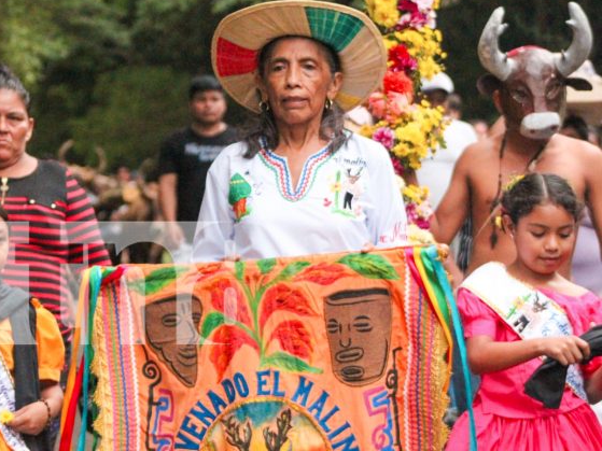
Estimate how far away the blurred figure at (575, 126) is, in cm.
1417.2
